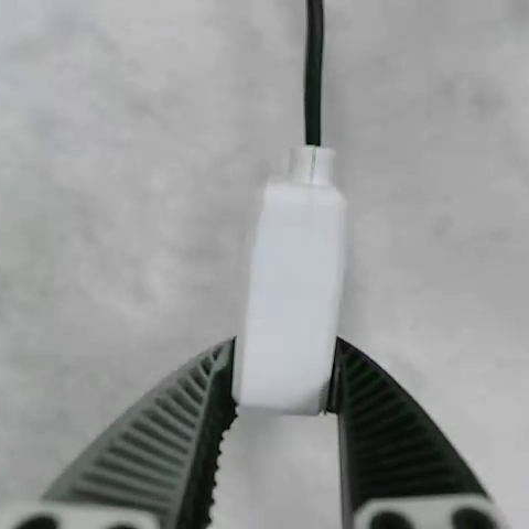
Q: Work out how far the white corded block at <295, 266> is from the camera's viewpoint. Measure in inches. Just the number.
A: 4.2
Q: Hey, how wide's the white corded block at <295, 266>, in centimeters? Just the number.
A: 2.0
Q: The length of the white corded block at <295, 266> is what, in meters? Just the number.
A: 0.058
